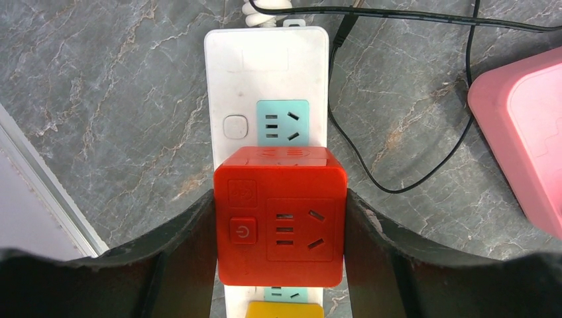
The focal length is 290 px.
(1) Let me know whether the point at (x=426, y=14) is farther from the camera than 30 centimeters. Answer yes or no.
Solution: No.
(2) Let me know whether the point at (x=531, y=65) is farther from the camera than 8 centimeters. Answer yes or no.
Solution: Yes.
(3) Let me know whether the point at (x=457, y=124) is farther from the camera than 11 centimeters. Answer yes or no.
Solution: Yes.
(4) Let me know whether the point at (x=423, y=216) is farther from the camera than 50 centimeters. Answer yes or no.
Solution: No.
(5) Let me know whether the point at (x=403, y=68) is farther from the camera than 30 centimeters. Answer yes or no.
Solution: No.
(6) Let me know whether the point at (x=112, y=105) is farther from the camera than 36 centimeters. Answer yes or no.
Solution: No.
(7) Please determine how far apart the point at (x=462, y=241) and the point at (x=112, y=105) are.
Solution: 30.1 centimeters
